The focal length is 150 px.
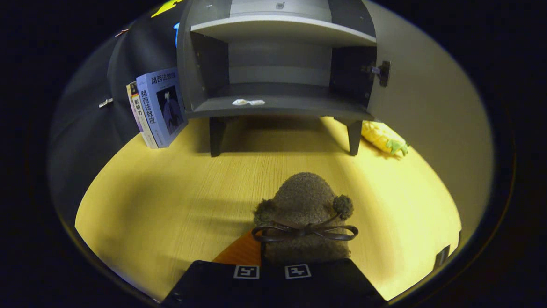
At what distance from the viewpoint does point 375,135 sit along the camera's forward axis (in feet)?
0.488

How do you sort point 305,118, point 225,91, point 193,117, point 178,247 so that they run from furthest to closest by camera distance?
point 305,118 → point 225,91 → point 193,117 → point 178,247

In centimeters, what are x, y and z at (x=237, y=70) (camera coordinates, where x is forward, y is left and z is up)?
(19.0, 5.2, 14.1)

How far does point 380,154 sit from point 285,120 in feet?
0.437

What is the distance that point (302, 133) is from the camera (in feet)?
0.579

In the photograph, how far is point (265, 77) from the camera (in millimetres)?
199

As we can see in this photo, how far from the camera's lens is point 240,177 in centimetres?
12.0

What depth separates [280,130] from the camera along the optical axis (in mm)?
180

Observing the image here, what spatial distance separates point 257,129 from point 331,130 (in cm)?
9.5

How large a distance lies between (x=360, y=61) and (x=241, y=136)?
0.543ft

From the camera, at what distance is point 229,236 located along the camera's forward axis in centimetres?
7.9

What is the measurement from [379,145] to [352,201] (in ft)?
0.315

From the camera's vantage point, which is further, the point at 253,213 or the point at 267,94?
the point at 267,94

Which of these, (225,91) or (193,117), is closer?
(193,117)

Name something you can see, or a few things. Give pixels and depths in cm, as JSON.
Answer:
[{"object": "yellow plush toy", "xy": [384, 137], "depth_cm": 13.8}, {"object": "grey shoe cabinet", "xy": [279, 57], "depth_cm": 17.9}]

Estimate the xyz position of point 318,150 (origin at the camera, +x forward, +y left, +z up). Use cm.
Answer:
(15.1, -4.6, 0.4)

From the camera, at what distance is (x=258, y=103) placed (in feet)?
0.361

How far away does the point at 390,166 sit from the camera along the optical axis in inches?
5.36
